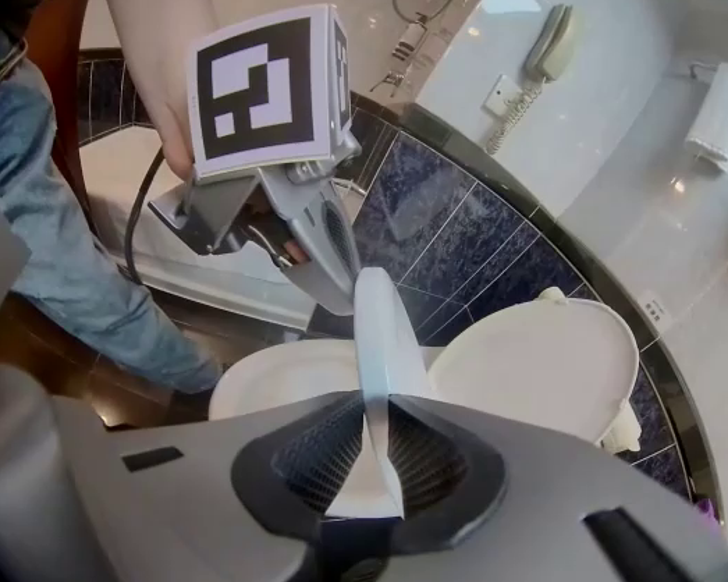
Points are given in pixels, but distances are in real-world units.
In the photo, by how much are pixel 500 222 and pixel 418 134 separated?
354 millimetres

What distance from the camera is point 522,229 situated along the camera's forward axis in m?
0.55

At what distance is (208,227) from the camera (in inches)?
3.83

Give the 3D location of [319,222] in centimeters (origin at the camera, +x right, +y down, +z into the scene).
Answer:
(-2.9, -4.4, 12.9)

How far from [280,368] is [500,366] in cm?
47.8

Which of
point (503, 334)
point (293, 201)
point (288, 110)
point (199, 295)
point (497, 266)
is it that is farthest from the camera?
point (199, 295)

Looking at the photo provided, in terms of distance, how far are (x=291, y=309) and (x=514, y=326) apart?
2.606 ft

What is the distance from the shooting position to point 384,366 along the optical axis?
113mm

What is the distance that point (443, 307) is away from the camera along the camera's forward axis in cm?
82.6

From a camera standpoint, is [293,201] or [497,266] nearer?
[293,201]

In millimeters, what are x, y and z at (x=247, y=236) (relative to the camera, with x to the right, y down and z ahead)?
(-79, -37, 130)

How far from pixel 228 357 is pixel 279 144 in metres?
0.91

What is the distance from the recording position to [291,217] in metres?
0.10

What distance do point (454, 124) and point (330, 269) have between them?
1.527ft

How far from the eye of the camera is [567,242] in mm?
466

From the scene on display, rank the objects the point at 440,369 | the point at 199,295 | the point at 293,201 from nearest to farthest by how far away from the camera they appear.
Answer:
1. the point at 293,201
2. the point at 440,369
3. the point at 199,295

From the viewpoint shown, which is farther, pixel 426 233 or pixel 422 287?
pixel 422 287

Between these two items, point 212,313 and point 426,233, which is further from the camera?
point 212,313

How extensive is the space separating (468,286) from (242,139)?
2.634 ft

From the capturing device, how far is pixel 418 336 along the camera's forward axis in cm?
98.9

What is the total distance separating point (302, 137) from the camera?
0.07 metres

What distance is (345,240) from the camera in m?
0.17

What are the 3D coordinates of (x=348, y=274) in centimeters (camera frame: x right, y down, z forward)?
(-1.2, -1.2, 15.6)
